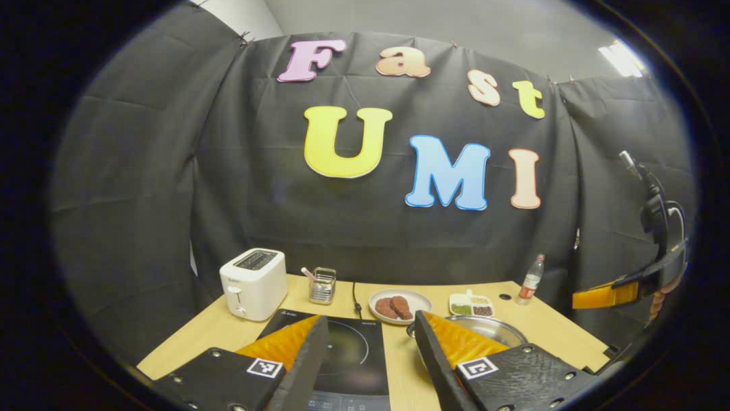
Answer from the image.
<question>How far apart are the cooktop near (338, 361) and the spot at pixel (511, 167) in real space, point to point, in metres?</question>
<answer>1.058</answer>
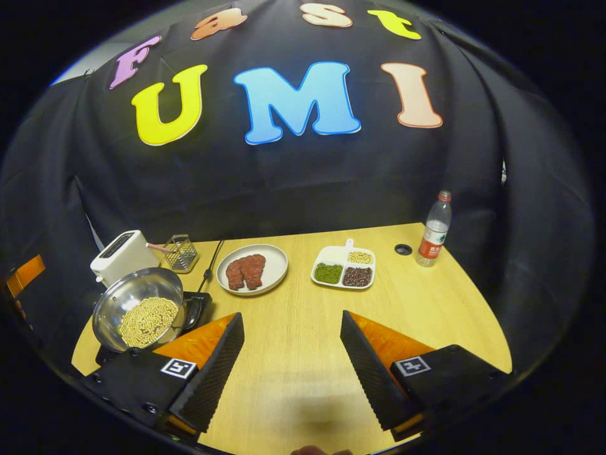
<question>How far apart are the spot at pixel (323, 111) and the toaster near (123, 254) in real space, point to point, in metres?</question>
<answer>0.780</answer>
